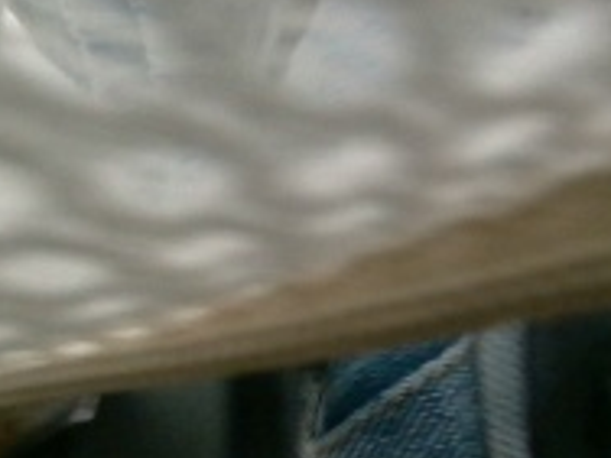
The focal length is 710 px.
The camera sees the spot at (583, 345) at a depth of 0.079m.
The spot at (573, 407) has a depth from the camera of 0.081m.
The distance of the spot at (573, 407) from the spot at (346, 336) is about 0.038m.
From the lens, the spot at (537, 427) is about 0.083m away.
